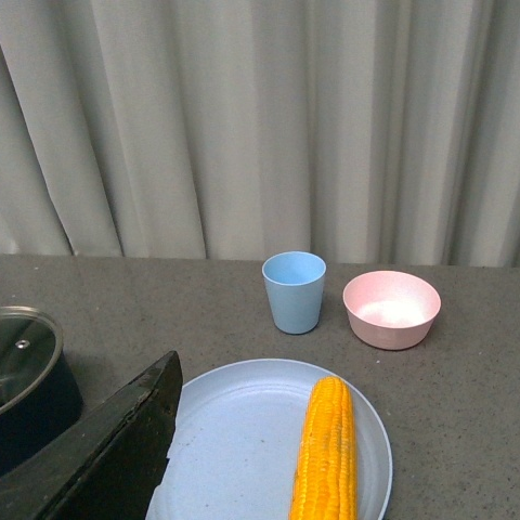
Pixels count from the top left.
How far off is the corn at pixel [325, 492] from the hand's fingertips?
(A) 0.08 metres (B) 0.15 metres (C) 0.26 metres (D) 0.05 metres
C
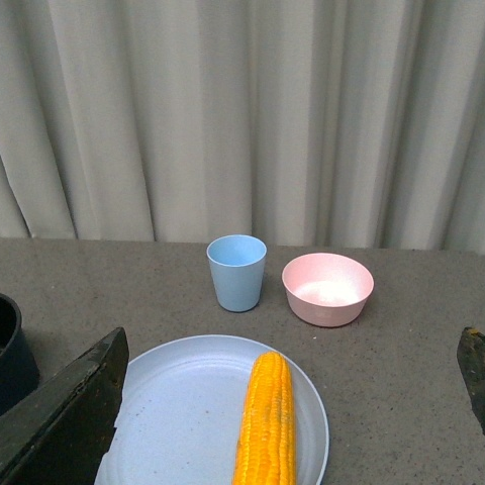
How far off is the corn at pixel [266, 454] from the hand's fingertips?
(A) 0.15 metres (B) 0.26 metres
B
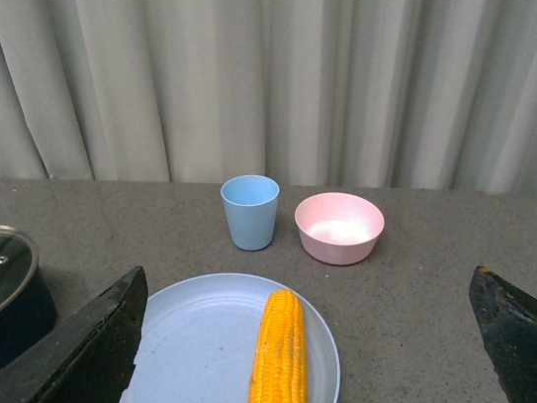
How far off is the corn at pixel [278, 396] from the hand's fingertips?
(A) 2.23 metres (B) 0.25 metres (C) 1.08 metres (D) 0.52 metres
B
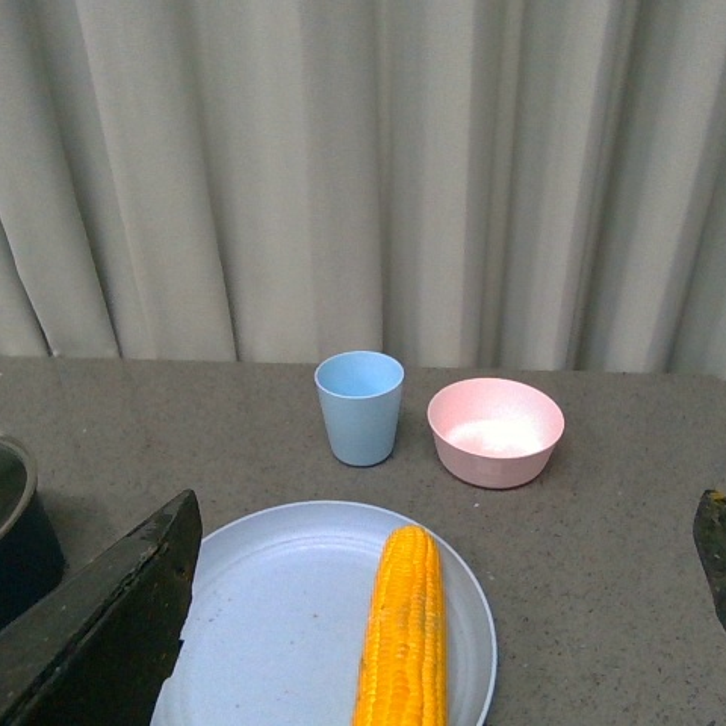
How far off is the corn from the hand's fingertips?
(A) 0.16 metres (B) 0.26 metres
B
